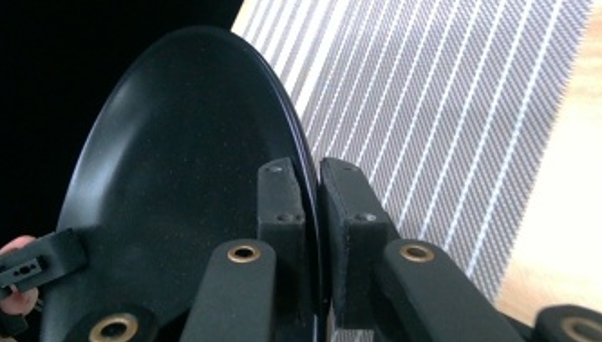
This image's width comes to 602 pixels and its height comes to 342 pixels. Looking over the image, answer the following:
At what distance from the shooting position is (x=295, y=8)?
0.34 meters

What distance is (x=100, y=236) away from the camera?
0.21 meters

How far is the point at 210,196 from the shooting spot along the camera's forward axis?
165 mm

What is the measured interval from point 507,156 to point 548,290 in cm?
5.6

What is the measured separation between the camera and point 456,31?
215 mm

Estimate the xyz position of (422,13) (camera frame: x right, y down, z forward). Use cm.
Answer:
(7.1, -9.3, 23.6)

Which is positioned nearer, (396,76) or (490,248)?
(490,248)

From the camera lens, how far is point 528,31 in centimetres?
18.8

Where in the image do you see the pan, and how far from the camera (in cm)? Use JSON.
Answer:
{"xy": [183, 189], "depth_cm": 17.8}

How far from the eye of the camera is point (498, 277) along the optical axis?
0.524 ft

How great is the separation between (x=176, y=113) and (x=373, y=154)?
109 millimetres

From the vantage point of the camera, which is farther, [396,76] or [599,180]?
[396,76]

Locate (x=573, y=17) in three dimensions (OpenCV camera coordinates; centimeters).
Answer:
(11.8, -6.7, 17.7)

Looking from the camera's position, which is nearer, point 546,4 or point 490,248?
point 490,248

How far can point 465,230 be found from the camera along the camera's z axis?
175 mm

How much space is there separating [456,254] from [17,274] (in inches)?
8.91

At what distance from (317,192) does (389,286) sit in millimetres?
35

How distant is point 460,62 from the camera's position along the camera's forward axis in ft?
0.68
